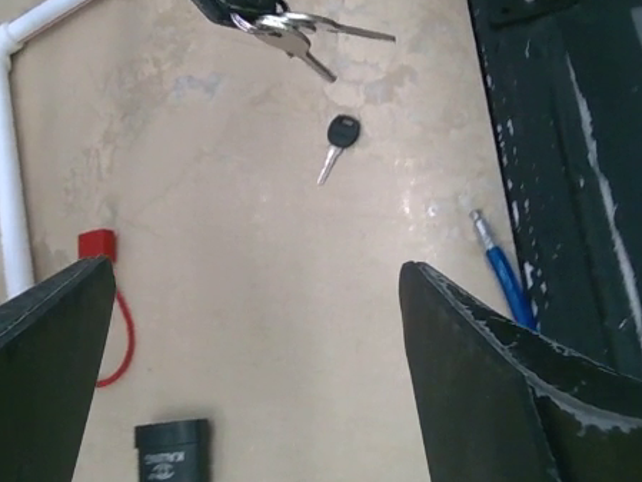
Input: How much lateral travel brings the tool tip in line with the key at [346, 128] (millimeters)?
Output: Right: 59 millimeters.
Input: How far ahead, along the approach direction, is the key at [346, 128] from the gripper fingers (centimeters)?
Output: Approx. 29.4 centimeters.
